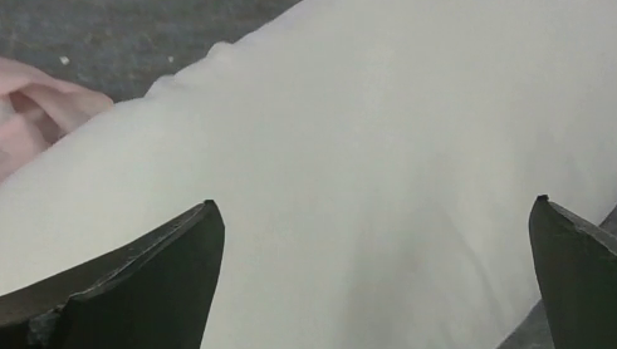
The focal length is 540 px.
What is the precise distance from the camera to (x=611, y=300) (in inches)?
3.67

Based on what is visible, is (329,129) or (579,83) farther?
(579,83)

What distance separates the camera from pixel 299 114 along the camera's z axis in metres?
0.309

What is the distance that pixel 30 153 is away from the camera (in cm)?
44.2

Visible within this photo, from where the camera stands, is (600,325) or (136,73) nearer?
(600,325)

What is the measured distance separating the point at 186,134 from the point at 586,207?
0.251m

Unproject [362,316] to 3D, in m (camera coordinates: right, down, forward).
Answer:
(0.028, 0.072, 0.276)

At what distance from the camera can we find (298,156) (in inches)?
11.63

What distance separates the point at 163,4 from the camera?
0.590 meters

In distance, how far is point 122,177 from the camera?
11.48 inches

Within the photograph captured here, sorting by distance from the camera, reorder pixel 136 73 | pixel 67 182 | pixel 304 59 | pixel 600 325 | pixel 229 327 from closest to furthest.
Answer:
pixel 600 325
pixel 229 327
pixel 67 182
pixel 304 59
pixel 136 73

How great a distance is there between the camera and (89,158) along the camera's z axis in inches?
11.90

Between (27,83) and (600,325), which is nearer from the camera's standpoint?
(600,325)

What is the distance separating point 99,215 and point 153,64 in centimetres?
30.3

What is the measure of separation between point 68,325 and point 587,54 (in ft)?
1.190

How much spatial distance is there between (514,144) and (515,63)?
0.186 feet

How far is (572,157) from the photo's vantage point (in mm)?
330

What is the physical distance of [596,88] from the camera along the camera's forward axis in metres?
0.343

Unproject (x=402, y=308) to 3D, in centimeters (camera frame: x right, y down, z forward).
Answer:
(5.0, 6.9, 28.1)

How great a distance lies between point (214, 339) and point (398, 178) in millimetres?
123

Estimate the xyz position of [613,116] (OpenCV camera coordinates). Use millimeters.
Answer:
(210, -40, 347)

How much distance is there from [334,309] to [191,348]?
0.495ft

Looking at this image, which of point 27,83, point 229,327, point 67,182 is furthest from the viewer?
point 27,83
